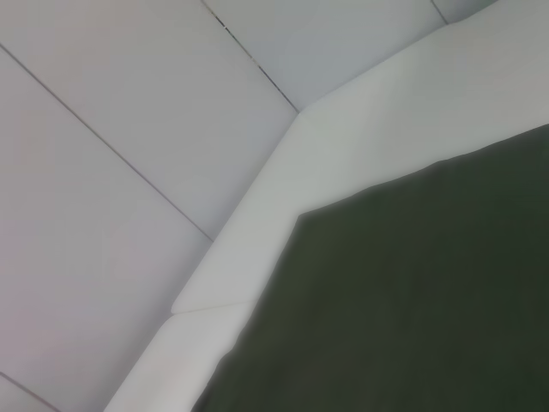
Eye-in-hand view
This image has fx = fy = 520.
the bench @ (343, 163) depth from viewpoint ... 0.83 m
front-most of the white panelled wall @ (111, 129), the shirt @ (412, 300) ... the shirt
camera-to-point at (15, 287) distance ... 0.79 m
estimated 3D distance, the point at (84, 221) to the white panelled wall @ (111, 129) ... 0.17 m
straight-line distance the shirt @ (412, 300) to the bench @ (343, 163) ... 0.39 m
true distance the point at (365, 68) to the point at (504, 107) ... 0.51 m
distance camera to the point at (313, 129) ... 1.05 m
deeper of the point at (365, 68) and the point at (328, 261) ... the point at (365, 68)
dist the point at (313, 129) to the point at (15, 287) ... 0.60 m
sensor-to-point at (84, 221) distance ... 0.86 m
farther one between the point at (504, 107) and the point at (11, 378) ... the point at (11, 378)
